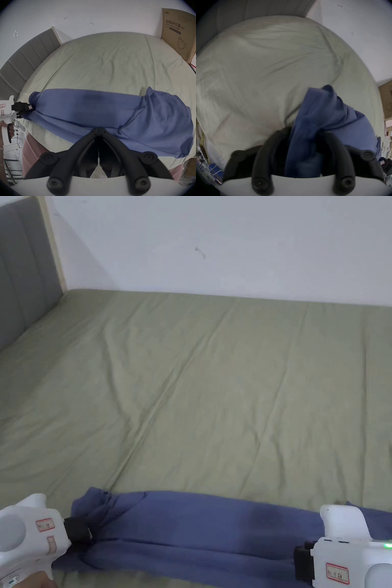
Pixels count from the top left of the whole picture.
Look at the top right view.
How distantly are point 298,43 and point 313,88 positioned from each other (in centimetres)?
13.4

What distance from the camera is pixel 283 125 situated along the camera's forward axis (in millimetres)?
89

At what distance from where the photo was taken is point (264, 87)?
0.314 ft

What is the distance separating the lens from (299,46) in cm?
15.2

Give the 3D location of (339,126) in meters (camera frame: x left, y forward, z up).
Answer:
(-0.084, 0.112, -0.055)

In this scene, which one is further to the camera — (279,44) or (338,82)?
(338,82)

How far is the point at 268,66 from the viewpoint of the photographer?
0.351 ft

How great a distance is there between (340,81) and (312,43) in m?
0.148

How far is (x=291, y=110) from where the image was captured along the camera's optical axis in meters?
0.096

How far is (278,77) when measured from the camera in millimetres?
107

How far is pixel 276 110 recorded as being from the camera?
0.297ft

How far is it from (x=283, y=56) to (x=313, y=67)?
66mm

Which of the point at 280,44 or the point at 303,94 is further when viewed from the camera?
the point at 280,44

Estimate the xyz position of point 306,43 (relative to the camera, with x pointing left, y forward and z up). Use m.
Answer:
(-0.030, 0.167, 0.157)

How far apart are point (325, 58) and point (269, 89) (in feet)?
0.564

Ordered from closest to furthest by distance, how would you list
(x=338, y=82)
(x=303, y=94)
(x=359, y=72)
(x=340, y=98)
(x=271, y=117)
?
1. (x=271, y=117)
2. (x=303, y=94)
3. (x=340, y=98)
4. (x=338, y=82)
5. (x=359, y=72)

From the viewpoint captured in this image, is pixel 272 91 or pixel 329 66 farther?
pixel 329 66

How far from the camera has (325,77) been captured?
0.141 m

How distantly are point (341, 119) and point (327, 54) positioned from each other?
19.4 cm

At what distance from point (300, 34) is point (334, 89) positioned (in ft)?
0.683

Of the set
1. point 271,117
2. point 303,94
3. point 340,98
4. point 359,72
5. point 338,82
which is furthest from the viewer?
point 359,72

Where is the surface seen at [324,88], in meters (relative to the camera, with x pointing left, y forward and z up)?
(-0.056, 0.128, 0.018)

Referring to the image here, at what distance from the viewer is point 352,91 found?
169 millimetres
